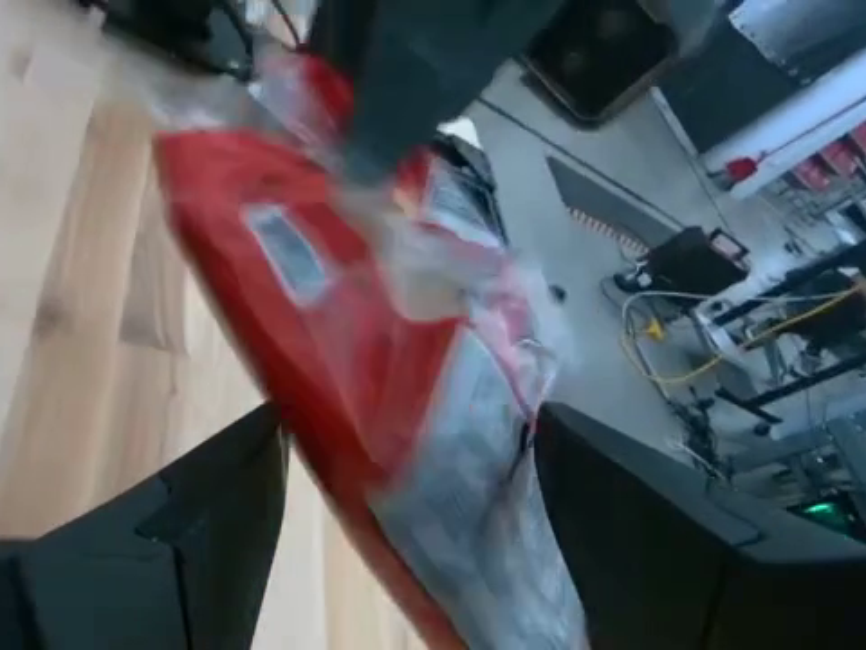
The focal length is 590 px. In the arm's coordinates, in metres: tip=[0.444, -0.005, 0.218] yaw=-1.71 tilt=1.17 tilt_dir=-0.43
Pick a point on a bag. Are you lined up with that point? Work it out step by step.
Bag: pixel (372, 362)
Spot straight below the gripper: (418, 429)
Offset right in the picture: about -0.017 m
Offset up in the picture: about 0.003 m
Picture right, in the arm's axes = (cos(yaw), sin(yaw)) = (cos(-1.71), sin(-1.71)) = (-0.139, -0.990)
Picture up, in the arm's axes = (-sin(yaw), cos(yaw)) = (0.990, -0.139)
Move = offset right * picture right + offset up * picture up = -0.017 * (-0.139, -0.990) + 0.003 * (0.990, -0.139) = (0.005, 0.016) m
Target = tip + move = (0.444, -0.005) + (0.005, 0.016) = (0.449, 0.011) m
Length of the move = sqrt(0.005^2 + 0.016^2) = 0.017 m
Lined up (within 0.02 m)? 0.017 < 0.02, so yes
